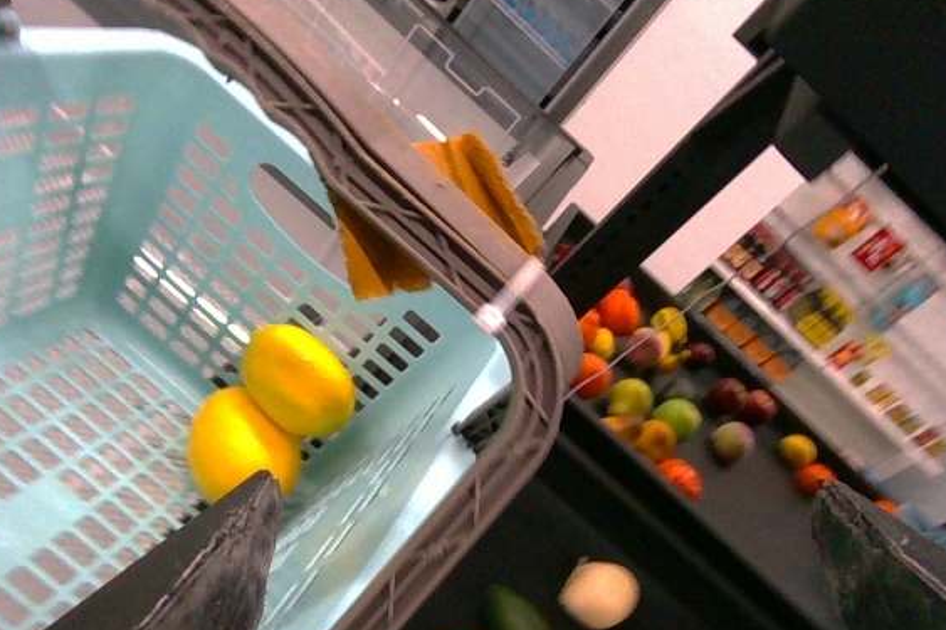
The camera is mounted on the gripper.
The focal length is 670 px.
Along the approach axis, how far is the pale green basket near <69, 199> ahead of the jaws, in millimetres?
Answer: 292 millimetres
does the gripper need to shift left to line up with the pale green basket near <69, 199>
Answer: yes
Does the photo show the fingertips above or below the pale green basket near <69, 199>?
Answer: below
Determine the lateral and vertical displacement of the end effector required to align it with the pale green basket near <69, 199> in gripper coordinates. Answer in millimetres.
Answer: left by 244 millimetres; down by 40 millimetres
